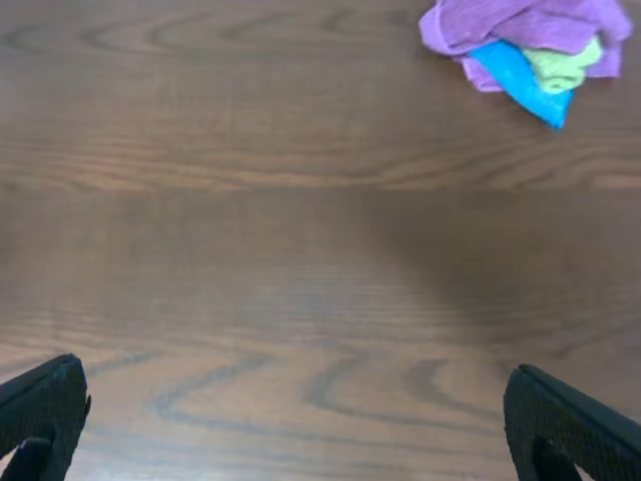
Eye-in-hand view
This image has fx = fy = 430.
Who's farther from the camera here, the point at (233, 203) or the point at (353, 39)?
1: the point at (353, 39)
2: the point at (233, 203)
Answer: 1
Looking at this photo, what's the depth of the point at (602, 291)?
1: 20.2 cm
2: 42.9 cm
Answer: 2
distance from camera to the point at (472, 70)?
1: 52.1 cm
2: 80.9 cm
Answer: 1
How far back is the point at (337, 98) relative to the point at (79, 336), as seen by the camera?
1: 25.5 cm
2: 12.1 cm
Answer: 2
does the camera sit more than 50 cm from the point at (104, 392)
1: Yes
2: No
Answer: 2
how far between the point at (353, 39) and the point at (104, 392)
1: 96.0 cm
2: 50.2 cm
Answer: 2
